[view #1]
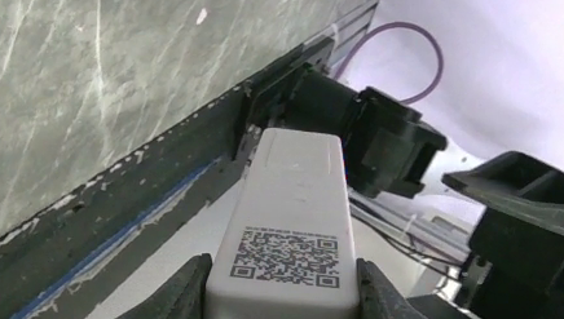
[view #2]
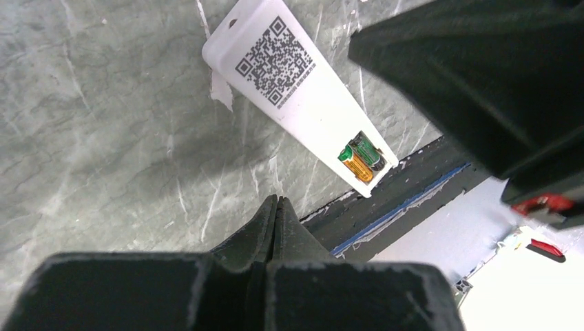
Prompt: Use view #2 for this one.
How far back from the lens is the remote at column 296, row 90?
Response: 12.9 cm from the camera.

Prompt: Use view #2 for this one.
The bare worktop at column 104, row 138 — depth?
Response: The depth is 11.8 cm.

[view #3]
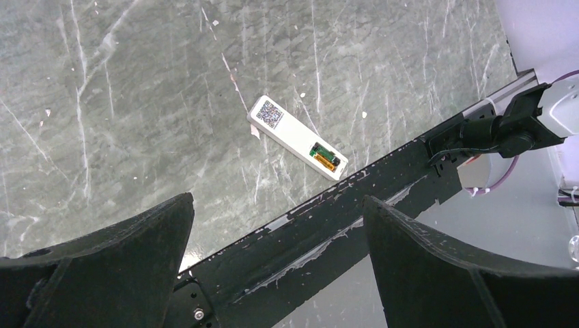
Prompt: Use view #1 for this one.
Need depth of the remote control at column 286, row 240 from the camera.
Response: It's 14.4 cm away.

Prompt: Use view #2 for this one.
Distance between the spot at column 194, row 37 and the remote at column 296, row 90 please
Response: Approximately 4.6 cm.

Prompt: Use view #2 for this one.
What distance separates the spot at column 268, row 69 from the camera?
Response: Close to 11.7 cm.

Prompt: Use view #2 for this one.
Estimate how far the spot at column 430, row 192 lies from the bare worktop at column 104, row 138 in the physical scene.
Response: Estimated: 29.1 cm.

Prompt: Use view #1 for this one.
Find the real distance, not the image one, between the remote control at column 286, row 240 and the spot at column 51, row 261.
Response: I'd say 20.0 cm.

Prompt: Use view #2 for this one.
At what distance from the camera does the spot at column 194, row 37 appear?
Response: 11.6 cm, roughly.

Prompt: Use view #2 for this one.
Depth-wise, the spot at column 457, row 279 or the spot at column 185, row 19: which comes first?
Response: It's the spot at column 185, row 19.

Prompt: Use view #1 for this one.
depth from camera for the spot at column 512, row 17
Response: 69.1 cm, roughly.

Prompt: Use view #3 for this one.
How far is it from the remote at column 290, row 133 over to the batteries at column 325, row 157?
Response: They're about 5.9 cm apart.

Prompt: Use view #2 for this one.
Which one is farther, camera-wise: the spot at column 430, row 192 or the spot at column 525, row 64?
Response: The more distant is the spot at column 430, row 192.

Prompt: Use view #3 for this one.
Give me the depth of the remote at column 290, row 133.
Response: Depth: 37.4 cm.

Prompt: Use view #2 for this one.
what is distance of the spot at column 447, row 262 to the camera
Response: That's 51.9 cm.

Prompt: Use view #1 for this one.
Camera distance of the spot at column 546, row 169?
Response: Somewhere near 28.0 cm.

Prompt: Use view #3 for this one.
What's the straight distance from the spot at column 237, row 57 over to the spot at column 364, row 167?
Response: 23.9 cm

